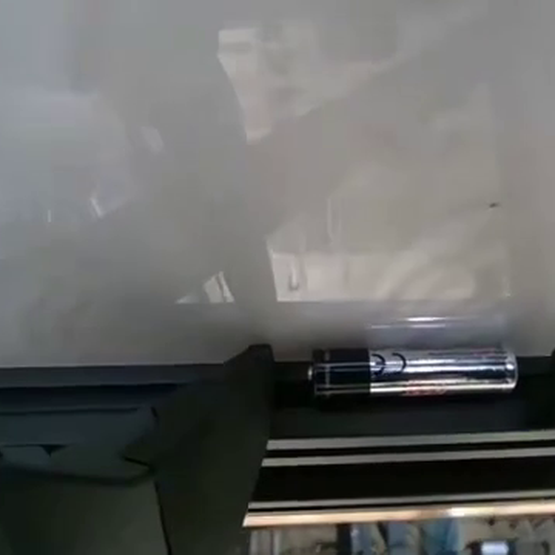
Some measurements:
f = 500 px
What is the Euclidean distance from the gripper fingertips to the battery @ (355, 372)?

1.3 cm

